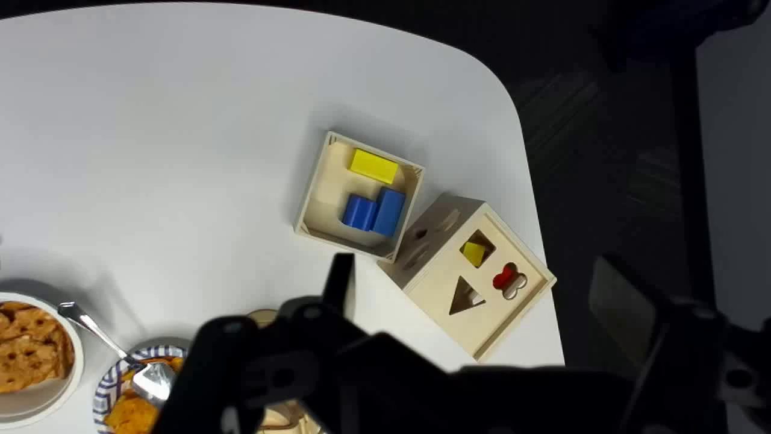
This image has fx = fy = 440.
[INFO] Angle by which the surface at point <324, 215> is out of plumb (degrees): 87
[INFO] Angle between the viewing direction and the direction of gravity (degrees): 15
